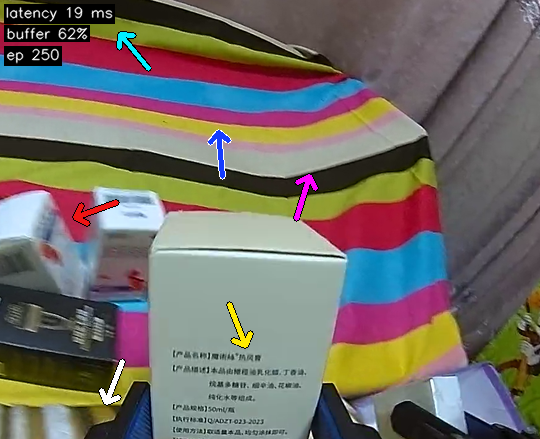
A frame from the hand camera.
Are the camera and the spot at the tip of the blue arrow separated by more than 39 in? no
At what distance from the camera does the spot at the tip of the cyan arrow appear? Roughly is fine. 22 in
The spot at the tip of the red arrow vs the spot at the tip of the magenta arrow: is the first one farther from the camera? no
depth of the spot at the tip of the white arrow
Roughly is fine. 7 in
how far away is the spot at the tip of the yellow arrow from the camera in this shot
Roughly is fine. 4 in
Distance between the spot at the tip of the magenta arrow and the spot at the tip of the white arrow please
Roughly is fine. 16 in
